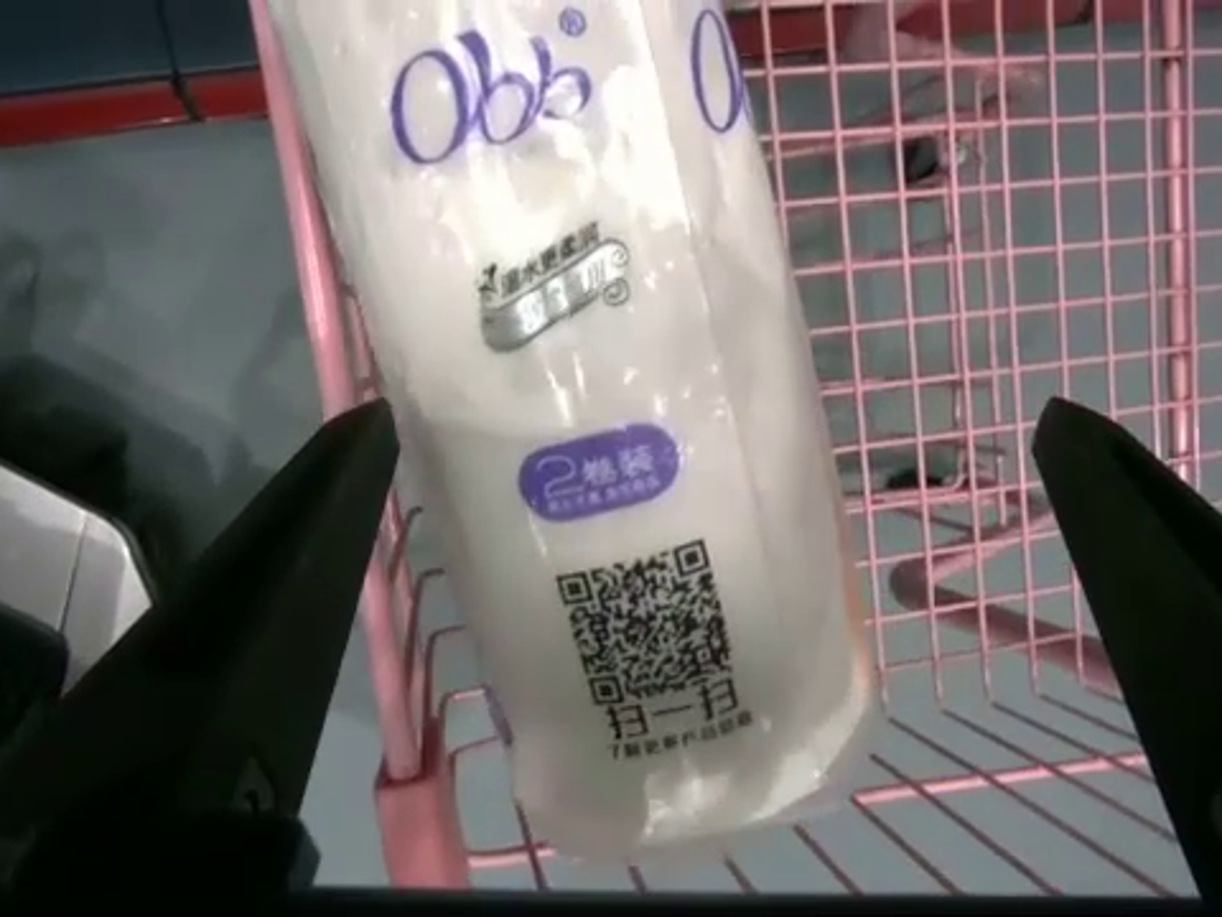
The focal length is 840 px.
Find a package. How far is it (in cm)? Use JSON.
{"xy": [543, 177], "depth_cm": 12.6}
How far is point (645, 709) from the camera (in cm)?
14.1
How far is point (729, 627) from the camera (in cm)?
14.0
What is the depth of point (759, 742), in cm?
14.6
